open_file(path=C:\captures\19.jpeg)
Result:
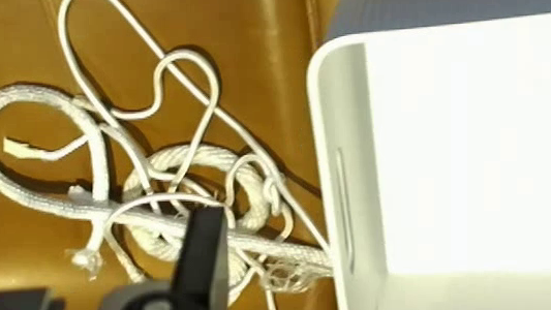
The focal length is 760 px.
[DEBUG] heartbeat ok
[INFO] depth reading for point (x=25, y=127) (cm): 69
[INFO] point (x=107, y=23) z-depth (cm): 63
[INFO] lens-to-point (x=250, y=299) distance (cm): 71
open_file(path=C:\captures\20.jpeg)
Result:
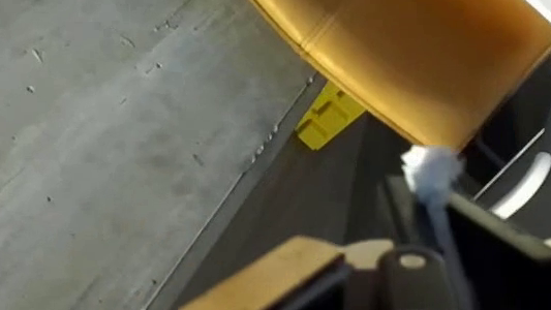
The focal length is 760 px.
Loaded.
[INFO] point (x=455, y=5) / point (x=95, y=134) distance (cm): 41
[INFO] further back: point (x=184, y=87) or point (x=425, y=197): point (x=184, y=87)
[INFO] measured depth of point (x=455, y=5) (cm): 82
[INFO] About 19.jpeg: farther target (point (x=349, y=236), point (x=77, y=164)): point (x=77, y=164)
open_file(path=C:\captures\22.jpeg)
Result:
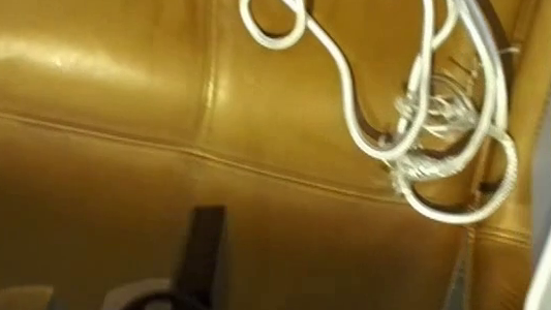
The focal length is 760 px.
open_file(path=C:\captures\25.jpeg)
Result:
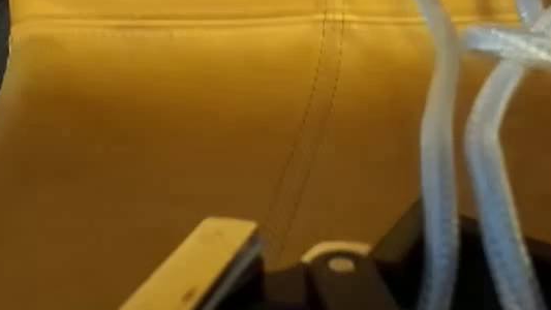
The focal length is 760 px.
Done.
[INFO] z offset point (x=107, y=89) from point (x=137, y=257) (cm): 9
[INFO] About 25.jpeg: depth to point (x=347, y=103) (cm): 41
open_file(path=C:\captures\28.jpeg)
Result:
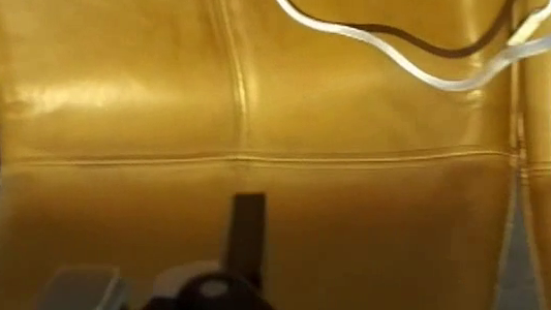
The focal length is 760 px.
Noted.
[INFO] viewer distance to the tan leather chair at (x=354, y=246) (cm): 52
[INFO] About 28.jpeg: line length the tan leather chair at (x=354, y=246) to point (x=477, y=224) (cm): 8
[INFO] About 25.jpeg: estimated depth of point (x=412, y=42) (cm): 42
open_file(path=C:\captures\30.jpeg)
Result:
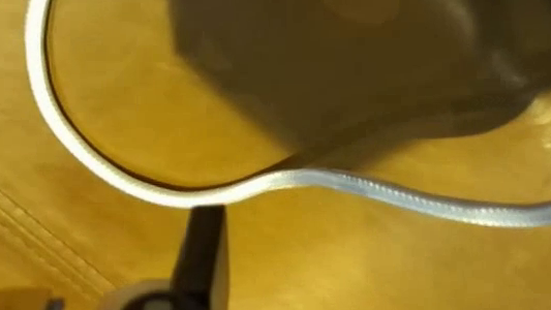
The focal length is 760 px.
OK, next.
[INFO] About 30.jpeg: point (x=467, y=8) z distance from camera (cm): 23
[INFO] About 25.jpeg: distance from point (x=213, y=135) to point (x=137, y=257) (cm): 9
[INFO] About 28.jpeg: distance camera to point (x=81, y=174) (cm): 63
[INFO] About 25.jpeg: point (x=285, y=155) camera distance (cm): 40
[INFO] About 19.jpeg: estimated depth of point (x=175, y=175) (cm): 67
